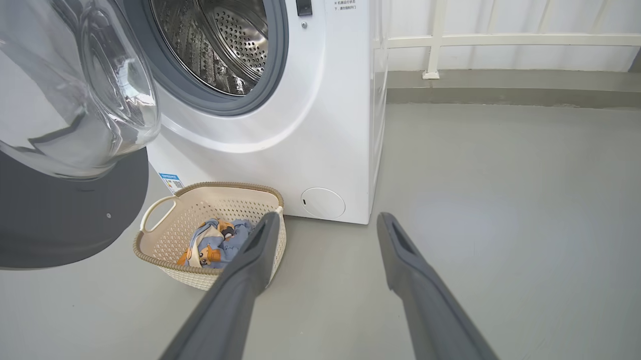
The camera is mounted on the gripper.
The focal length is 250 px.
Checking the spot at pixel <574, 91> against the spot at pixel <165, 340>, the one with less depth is the spot at pixel <165, 340>.
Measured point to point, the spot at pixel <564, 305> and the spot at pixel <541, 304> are 0.04 m apart.
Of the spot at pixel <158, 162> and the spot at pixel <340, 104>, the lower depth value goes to the spot at pixel <340, 104>.
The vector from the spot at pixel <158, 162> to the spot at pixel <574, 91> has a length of 1.39 m.
